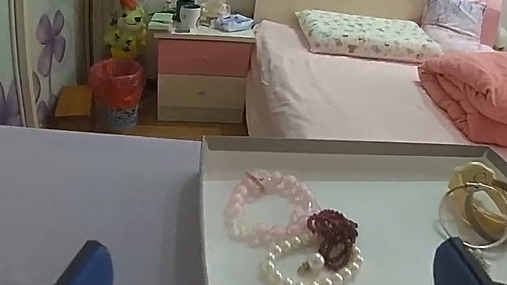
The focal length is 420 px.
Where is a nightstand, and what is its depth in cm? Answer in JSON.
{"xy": [205, 63], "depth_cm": 192.9}
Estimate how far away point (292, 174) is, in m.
0.397
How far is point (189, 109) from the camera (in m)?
2.020
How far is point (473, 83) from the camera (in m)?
1.261
